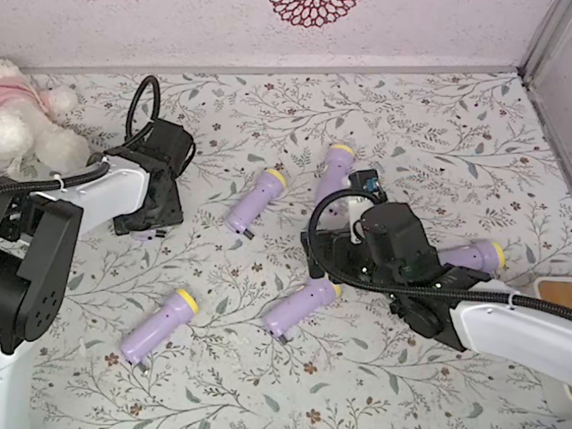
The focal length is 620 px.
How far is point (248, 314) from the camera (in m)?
0.922
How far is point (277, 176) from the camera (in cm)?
102.5
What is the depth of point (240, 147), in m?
1.122
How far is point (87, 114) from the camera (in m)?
1.175
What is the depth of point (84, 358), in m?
0.880
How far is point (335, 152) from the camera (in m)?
1.076
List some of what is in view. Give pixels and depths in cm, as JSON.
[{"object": "purple flashlight", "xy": [181, 306], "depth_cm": 88.9}]
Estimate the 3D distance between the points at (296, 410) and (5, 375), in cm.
42.8
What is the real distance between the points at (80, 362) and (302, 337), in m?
0.317
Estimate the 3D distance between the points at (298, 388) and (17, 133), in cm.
54.2
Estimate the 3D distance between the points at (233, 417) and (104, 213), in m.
0.371
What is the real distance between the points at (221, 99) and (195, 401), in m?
0.551
